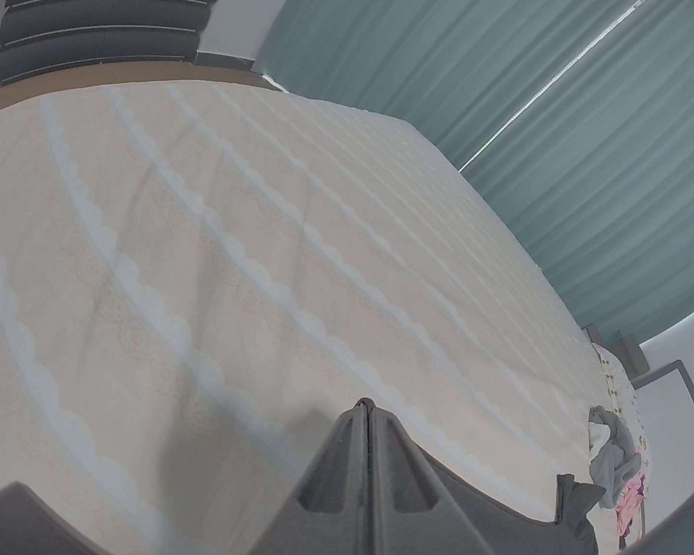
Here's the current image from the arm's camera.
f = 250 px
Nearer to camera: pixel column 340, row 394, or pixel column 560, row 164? Pixel column 340, row 394.
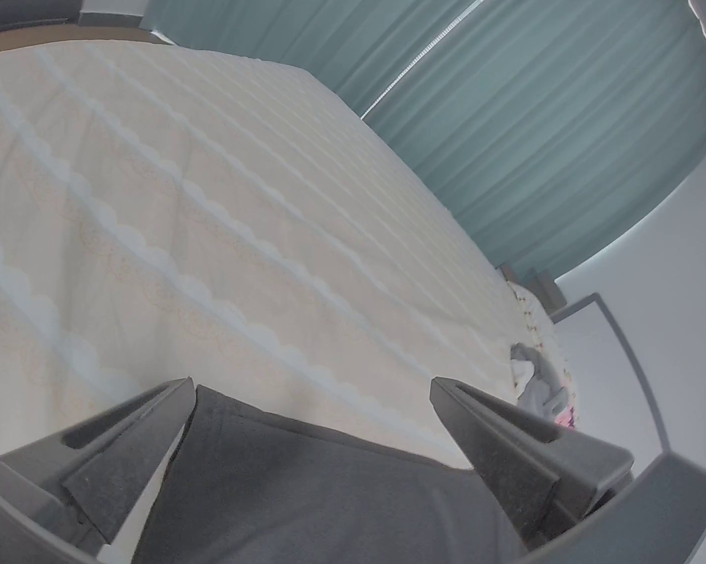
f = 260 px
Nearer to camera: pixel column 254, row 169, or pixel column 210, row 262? Pixel column 210, row 262.
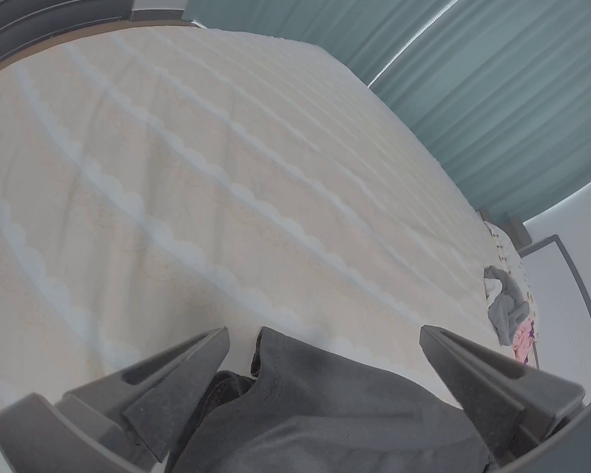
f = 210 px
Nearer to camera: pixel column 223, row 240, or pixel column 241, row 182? Pixel column 223, row 240.
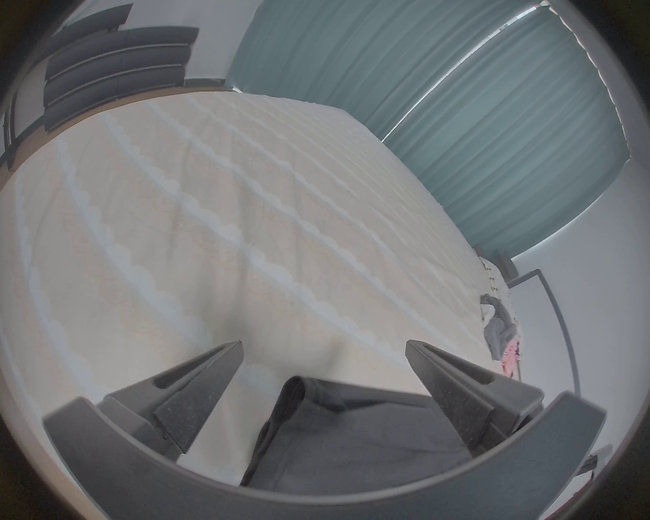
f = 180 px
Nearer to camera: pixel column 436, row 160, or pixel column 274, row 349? Pixel column 274, row 349.
